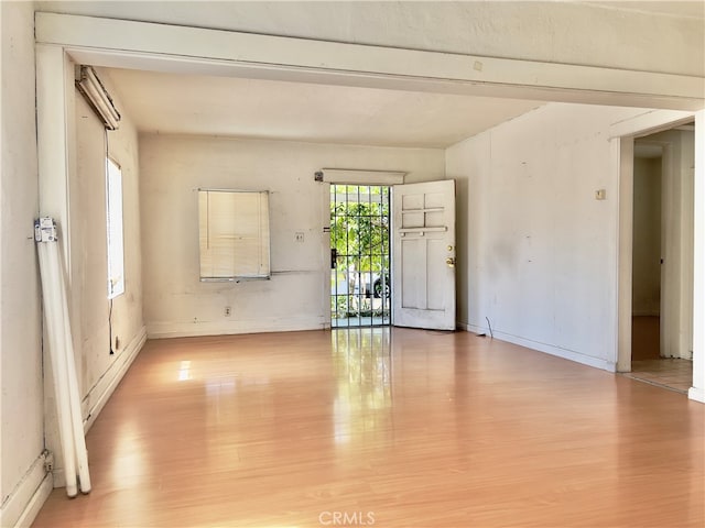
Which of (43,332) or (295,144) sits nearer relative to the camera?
(43,332)

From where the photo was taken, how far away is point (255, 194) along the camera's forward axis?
6.06 meters

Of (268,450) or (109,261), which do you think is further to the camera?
(109,261)

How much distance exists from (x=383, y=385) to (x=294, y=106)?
2.86m

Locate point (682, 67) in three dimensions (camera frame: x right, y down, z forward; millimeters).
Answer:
(2149, -1281, 2941)

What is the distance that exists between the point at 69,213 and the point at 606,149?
426 cm

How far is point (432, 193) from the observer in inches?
248

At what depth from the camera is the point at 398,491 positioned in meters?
2.09

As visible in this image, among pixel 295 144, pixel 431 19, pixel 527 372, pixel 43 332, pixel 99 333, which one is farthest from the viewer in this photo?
pixel 295 144

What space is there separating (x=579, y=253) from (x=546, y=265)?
0.46 m

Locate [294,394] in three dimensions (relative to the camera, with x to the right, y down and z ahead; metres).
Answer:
(-0.45, 1.01, 3.51)

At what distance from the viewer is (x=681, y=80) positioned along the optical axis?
9.60ft

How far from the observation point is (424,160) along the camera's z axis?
6738 millimetres

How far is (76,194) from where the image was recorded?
89.2 inches

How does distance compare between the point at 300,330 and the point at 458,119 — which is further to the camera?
the point at 300,330

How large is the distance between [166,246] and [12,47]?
4.21m

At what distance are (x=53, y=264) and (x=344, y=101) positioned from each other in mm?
3139

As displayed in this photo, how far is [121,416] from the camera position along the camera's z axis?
3.08m

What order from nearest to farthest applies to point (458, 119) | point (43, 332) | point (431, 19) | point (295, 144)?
point (43, 332)
point (431, 19)
point (458, 119)
point (295, 144)

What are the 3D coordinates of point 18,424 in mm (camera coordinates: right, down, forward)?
(-1356, 650, 1832)

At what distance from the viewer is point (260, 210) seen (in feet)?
19.9

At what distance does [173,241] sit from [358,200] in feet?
8.85

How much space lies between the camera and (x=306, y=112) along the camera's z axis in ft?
15.7
